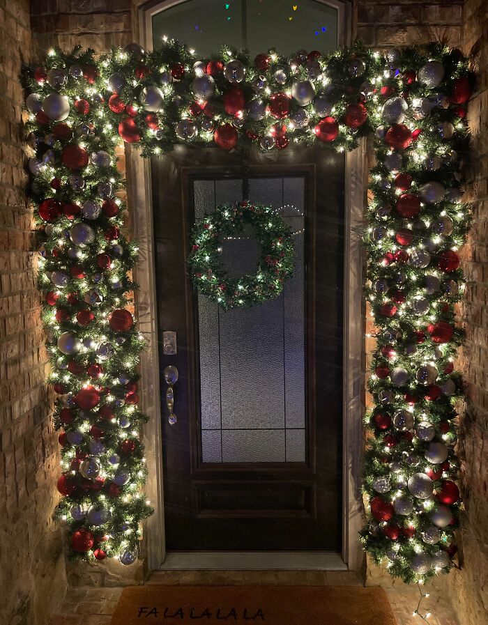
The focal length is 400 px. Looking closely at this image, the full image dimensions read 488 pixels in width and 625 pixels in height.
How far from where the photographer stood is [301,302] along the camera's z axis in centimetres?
248

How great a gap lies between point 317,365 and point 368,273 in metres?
0.68

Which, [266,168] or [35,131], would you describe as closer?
[35,131]

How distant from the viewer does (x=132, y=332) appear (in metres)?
2.17

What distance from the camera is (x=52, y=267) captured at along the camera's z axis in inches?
80.4

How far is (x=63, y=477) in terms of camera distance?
87.3 inches

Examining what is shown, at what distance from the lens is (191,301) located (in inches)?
97.4

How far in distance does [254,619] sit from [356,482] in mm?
944

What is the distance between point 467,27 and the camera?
204 cm

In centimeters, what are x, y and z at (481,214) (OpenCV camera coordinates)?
(114, -47, 192)

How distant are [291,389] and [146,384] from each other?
91cm

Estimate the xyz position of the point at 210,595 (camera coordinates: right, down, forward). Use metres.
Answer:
(-0.19, 1.66, 2.36)

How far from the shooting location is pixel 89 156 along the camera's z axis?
2041mm

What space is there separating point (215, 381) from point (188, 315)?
46 centimetres

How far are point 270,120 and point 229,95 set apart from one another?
23cm

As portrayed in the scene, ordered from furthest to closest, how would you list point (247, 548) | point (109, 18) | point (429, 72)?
1. point (247, 548)
2. point (109, 18)
3. point (429, 72)

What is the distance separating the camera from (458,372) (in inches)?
83.4

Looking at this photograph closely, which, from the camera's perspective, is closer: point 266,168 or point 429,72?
point 429,72

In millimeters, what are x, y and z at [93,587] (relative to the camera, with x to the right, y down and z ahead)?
(-936, 1704, 2484)

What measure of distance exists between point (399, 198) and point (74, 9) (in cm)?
200

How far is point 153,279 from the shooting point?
241 cm

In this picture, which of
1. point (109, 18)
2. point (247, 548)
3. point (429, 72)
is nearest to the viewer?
point (429, 72)

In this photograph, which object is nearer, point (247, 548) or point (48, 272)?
point (48, 272)
